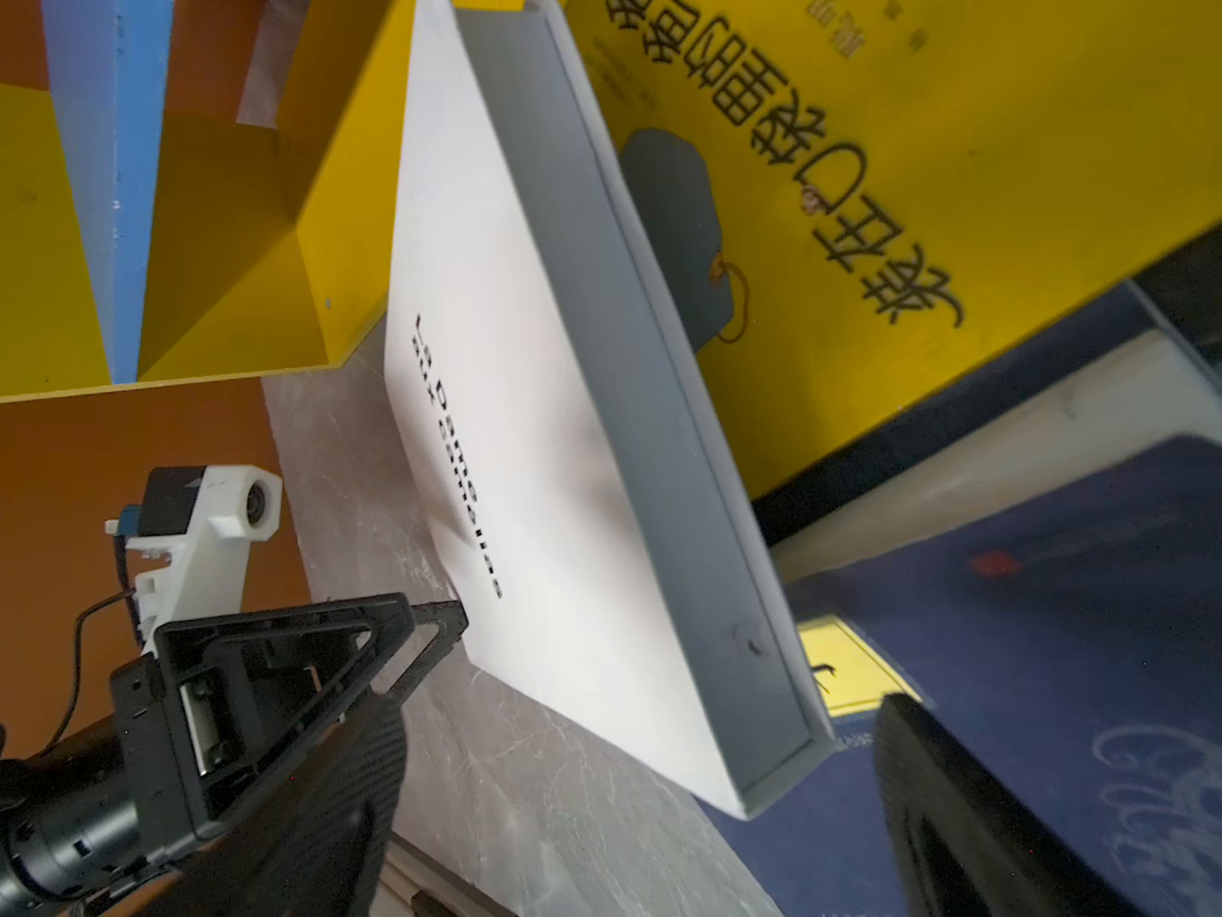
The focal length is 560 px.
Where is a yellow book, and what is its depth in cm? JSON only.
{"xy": [933, 119], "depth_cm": 10.7}
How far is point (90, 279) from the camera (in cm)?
36.7
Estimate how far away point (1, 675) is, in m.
0.52
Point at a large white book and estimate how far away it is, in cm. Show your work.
Pixel: (651, 673)
Edges: (410, 53), (688, 789)
Apparent span = √((688 - 410)² + (789 - 53)²) = 787 px
Physical span ≈ 17.0 cm
Depth = focal length × physical span / apparent span = 560 × 17.0 / 787 = 12.1 cm
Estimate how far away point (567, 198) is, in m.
0.12
